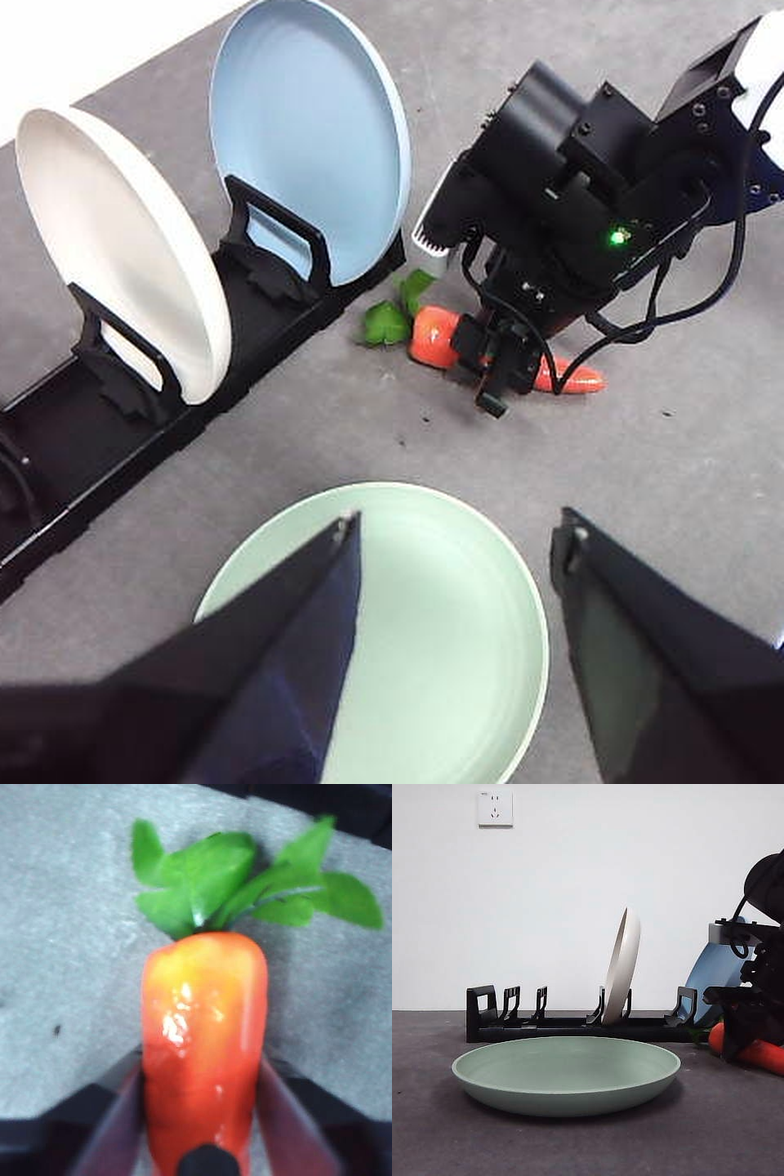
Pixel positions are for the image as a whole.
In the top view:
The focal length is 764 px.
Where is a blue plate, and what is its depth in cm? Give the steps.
Position in the image: (314, 135)
Edge pixels: (221, 43), (404, 210)
Span in the image = √((404 - 221)² + (210 - 43)²) = 248 px
Actual span ≈ 18.2 cm
Depth = focal length × actual span / span in the image = 764 × 18.2 / 248 = 56.1 cm
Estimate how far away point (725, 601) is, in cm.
45.3
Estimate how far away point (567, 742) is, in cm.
41.4
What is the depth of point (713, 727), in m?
0.071
